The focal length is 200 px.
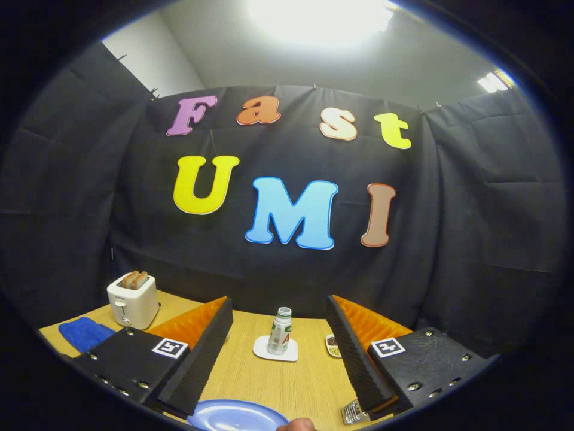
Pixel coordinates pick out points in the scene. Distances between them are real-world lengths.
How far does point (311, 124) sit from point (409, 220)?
0.749 metres

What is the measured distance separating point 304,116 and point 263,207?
602 mm

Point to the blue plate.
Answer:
(235, 415)

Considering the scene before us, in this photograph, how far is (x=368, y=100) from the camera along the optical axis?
0.936 metres

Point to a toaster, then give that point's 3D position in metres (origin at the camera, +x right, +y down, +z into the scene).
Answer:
(134, 299), at (-0.497, 0.307, 0.434)

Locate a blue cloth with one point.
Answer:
[85, 333]

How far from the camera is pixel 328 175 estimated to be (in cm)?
89.2

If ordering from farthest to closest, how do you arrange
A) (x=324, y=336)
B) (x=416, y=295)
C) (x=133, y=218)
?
(x=133, y=218)
(x=416, y=295)
(x=324, y=336)

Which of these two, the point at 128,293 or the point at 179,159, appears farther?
the point at 179,159

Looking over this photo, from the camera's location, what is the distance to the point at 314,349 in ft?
1.843

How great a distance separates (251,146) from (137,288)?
88.6cm

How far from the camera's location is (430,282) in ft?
2.653

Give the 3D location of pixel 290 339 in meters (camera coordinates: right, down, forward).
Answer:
(0.016, 0.554, 0.626)

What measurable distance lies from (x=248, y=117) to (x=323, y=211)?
710 millimetres

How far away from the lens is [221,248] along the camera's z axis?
87.2cm

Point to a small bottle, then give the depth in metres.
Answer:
(280, 330), 0.479 metres

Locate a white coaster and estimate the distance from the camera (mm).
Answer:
[290,354], 507 mm

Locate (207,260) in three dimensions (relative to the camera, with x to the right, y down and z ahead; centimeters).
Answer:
(-38.2, 24.7, 86.8)

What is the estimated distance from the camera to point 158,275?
870mm

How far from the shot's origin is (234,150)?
0.920 meters

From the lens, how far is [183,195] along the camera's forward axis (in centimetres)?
90.5

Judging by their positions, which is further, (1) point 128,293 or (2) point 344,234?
(2) point 344,234
